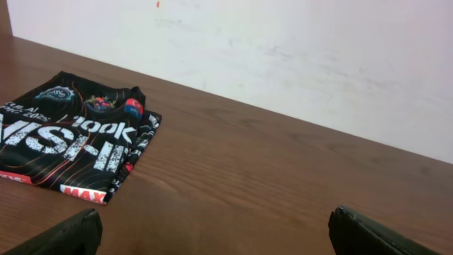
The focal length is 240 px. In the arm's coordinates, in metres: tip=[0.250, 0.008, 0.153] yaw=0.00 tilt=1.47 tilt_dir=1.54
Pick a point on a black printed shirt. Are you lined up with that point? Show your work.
Black printed shirt: pixel (66, 138)
Going straight down, the gripper lands: below the picture
Gap right in the picture ≈ -0.156 m
Gap up in the picture ≈ 0.188 m
Picture right, in the arm's axes = (cos(yaw), sin(yaw)) = (cos(0.00), sin(0.00)) = (1.000, 0.000)
Picture up, in the arm's axes = (-sin(yaw), cos(yaw)) = (0.000, 1.000)
Move = gap right · picture right + gap up · picture up = -0.156 · (1.000, 0.000) + 0.188 · (0.000, 1.000) = (-0.156, 0.188) m
New position = tip + move = (0.250, 0.008) + (-0.156, 0.188) = (0.094, 0.196) m
Length of the move = √((-0.156)² + 0.188²) = 0.244 m
Lined up (within 0.02 m)? 0.244 ≥ 0.02, so no
